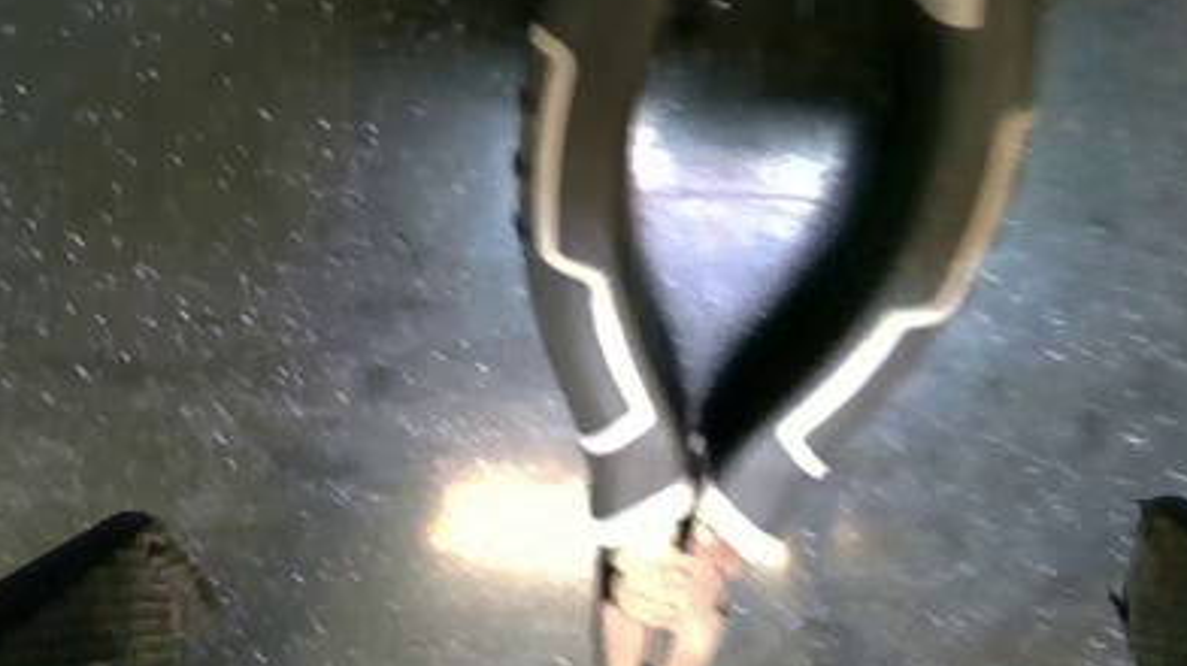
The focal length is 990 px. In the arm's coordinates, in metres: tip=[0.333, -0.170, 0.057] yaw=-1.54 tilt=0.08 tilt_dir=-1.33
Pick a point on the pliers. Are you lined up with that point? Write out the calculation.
Pliers: at (700, 482)
Going straight down, the gripper lands at: (622, 382)
Error right in the picture: about 0.010 m
Error up in the picture: about -0.025 m
Picture right, in the arm's axes = (cos(yaw), sin(yaw)) = (cos(-1.54), sin(-1.54)) = (0.031, -1.000)
Picture up, in the arm's axes = (-sin(yaw), cos(yaw)) = (1.000, 0.031)
Move = error right * picture right + error up * picture up = 0.010 * (0.031, -1.000) + (-0.025) * (1.000, 0.031) = (-0.025, -0.011) m
Goal = tip + move = (0.333, -0.170) + (-0.025, -0.011) = (0.308, -0.181) m
Length of the move = sqrt((-0.025)^2 + (-0.011)^2) = 0.027 m
Lined up (within 0.02 m)? 0.027 >= 0.02, so no
